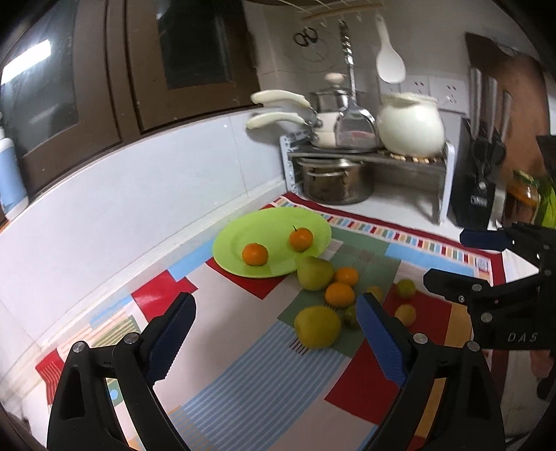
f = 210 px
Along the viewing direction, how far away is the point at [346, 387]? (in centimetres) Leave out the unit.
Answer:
16.8
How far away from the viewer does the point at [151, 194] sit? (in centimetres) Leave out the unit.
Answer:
32.4
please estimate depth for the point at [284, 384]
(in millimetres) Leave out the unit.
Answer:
185
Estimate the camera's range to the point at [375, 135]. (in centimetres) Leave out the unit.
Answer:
37.2
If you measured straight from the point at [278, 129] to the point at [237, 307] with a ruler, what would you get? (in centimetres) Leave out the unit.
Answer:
45.0
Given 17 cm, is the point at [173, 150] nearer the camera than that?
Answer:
Nope.
